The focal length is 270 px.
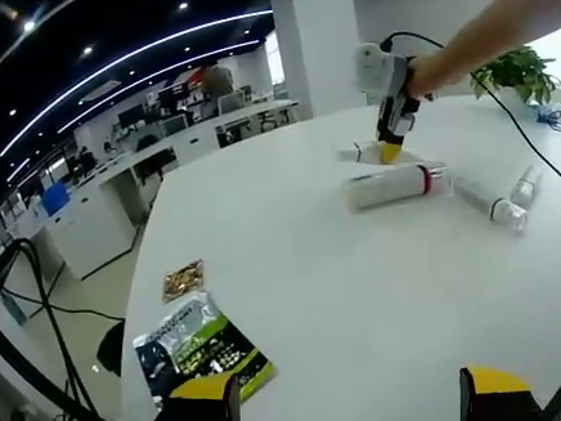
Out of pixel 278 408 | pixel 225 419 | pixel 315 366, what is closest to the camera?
pixel 225 419

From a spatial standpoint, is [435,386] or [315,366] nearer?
[435,386]

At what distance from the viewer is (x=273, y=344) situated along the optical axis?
21.1 cm

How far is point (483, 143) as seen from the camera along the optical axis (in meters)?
0.50

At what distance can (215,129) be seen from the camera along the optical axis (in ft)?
7.72

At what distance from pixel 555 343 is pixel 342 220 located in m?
0.29

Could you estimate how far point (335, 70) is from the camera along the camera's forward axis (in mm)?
2590

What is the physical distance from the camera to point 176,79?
507.9 centimetres

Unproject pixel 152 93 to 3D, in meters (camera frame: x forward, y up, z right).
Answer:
(4.816, 2.443, -2.758)

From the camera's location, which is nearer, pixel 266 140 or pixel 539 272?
pixel 539 272

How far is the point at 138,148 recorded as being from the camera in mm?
3230

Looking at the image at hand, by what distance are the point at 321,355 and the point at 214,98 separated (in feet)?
14.00

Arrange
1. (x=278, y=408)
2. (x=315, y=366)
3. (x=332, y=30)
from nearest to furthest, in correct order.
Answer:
(x=278, y=408) → (x=315, y=366) → (x=332, y=30)

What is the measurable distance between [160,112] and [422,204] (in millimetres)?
5442

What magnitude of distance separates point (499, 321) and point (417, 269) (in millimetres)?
99

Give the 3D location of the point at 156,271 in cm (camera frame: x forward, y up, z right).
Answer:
(37.8, -8.2, -19.4)

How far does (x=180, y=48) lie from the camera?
485.0 centimetres

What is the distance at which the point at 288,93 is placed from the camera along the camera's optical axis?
10.143 ft

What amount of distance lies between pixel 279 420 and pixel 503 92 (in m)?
1.24

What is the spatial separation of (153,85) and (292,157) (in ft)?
18.46

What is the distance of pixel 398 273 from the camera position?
0.792 feet

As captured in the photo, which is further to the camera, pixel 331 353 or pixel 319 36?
pixel 319 36

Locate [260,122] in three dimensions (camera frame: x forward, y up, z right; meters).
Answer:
(4.578, 1.518, -0.398)
